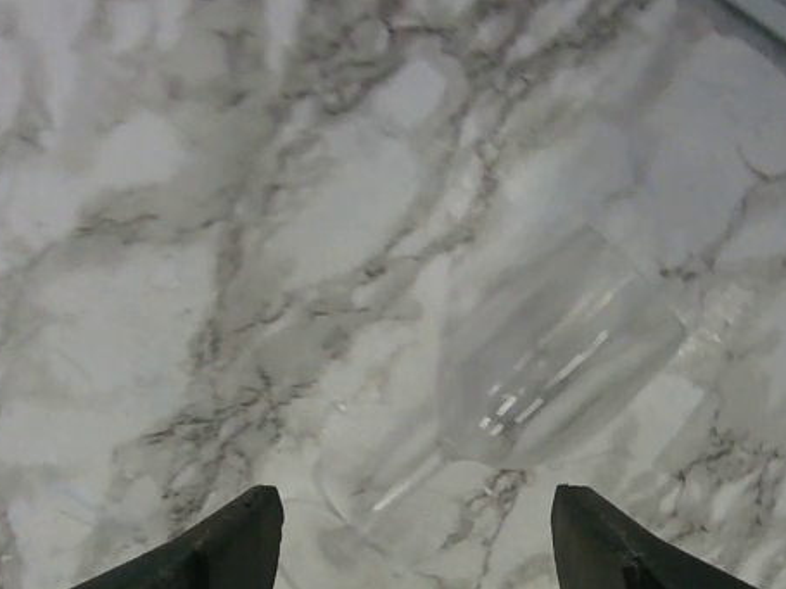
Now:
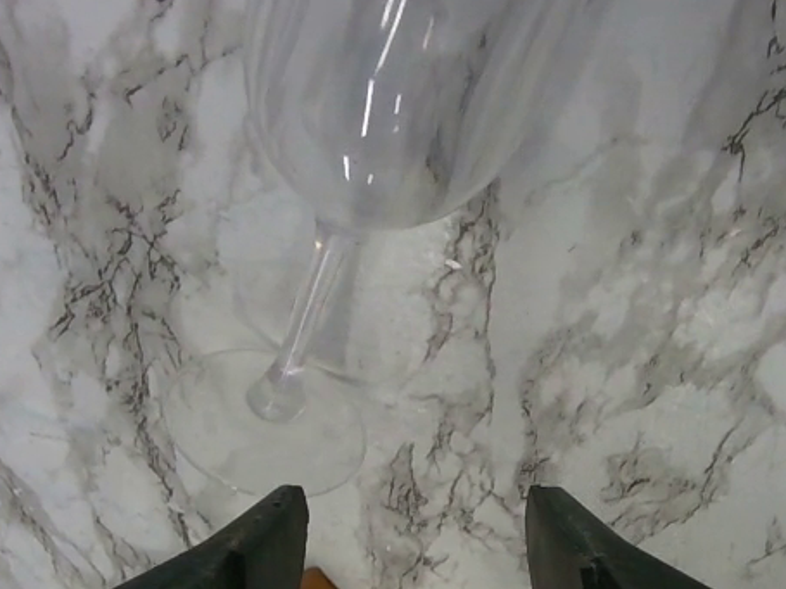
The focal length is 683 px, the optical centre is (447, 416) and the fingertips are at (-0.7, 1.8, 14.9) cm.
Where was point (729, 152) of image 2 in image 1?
[677, 479]
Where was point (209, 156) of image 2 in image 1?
[351, 369]
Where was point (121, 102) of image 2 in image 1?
[306, 316]
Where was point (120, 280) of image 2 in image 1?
[230, 422]
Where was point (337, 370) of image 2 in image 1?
[370, 537]
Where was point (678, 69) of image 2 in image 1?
[661, 426]
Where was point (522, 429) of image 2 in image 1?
out of view
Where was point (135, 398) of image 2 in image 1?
[185, 510]
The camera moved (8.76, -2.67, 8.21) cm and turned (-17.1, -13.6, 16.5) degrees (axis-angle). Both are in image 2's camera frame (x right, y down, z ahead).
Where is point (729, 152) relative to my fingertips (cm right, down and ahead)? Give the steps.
Same point in image 1: (677, 479)
Lens distortion: small
With the camera's turn undone = (677, 479) rotated by (17.1, 13.6, -16.5) degrees = (866, 164)
Disparity in x = 866 - 729 = 137 px
Pixels from centre = 866 - 447 = 419 px
Depth = (focal length × move right - pixels from centre × move ahead) / disparity = (683 × 8.76 - 419 × 8.21) / 137 = (5983.08 - 3439.99) / 137 = 2543.09 / 137 = 18.6 cm
Right of the camera = (x - centre x) × depth / focal length = (729 - 447) × 18.6 / 683 = 7.7 cm
Down from the camera = (y - centre y) × depth / focal length = (152 - 416) × 18.6 / 683 = -7.2 cm
From the fingertips = (right, down, depth) - fingertips = (7.7, -7.2, 18.6) - (-0.7, 1.8, 14.9) = (8.4, -9.0, 3.7) cm
If I closed now, would that point be between the fingertips? no
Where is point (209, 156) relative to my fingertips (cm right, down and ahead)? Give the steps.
Same point in image 1: (351, 369)
Lens distortion: small
With the camera's turn undone = (351, 369) rotated by (17.1, 13.6, -16.5) degrees = (471, 164)
Disparity in x = 471 - 209 = 262 px
Pixels from centre = 471 - 447 = 24 px
Depth = (focal length × move right - pixels from centre × move ahead) / disparity = (683 × 8.76 - 24 × 8.21) / 262 = (5983.08 - 197.04) / 262 = 5786.04 / 262 = 22.1 cm
Right of the camera = (x - centre x) × depth / focal length = (209 - 447) × 22.1 / 683 = -7.7 cm
Down from the camera = (y - centre y) × depth / focal length = (156 - 416) × 22.1 / 683 = -8.4 cm
From the fingertips = (right, down, depth) - fingertips = (-7.7, -8.4, 22.1) - (-0.7, 1.8, 14.9) = (-7.0, -10.2, 7.2) cm
If I closed now, would that point be between the fingertips? no
